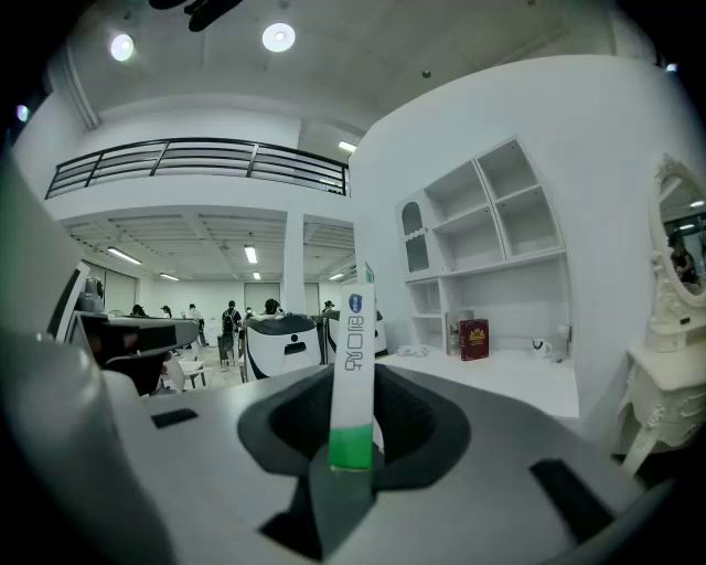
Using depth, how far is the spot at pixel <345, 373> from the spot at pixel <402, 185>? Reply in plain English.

Best guess: 1882 millimetres.

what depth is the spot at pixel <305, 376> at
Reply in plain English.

It's 83 millimetres away.

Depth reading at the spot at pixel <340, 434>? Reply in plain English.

Depth: 75 millimetres.

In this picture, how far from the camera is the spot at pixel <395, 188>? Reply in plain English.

That's 1668 millimetres.

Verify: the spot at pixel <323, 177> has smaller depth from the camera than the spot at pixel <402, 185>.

no

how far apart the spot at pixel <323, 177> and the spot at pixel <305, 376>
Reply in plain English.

My estimate is 3185 millimetres.

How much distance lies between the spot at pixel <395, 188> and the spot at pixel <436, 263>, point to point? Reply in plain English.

Estimated: 1123 millimetres.

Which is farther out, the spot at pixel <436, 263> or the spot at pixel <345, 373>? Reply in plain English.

The spot at pixel <436, 263> is more distant.

